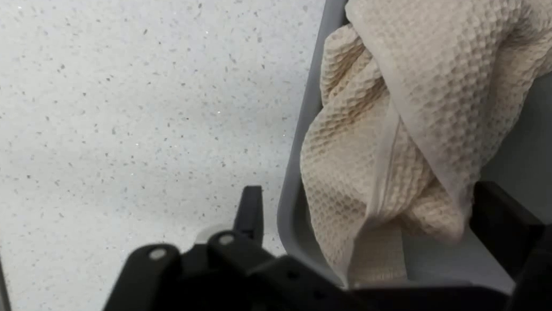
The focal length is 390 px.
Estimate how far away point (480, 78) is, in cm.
16.9
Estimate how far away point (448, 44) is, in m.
0.168
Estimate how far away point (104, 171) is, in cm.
29.0
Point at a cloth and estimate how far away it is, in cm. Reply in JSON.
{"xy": [439, 74], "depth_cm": 16.7}
